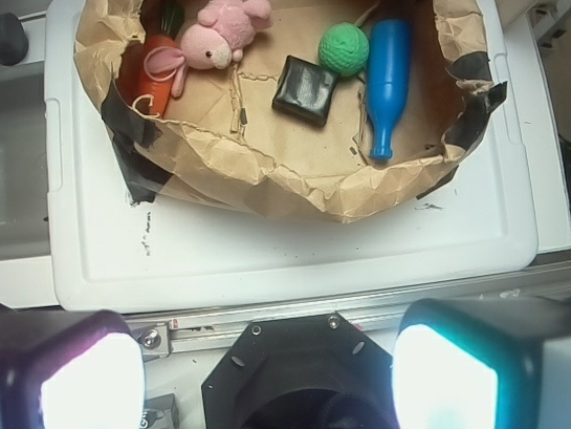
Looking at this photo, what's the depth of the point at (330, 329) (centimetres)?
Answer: 26.5cm
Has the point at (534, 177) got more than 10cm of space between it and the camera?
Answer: Yep
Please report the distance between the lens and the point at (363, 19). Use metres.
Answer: 0.292m
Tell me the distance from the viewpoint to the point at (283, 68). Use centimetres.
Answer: 29.8cm
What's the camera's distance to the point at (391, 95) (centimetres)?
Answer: 27.2cm
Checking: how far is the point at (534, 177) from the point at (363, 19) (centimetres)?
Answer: 20.5cm
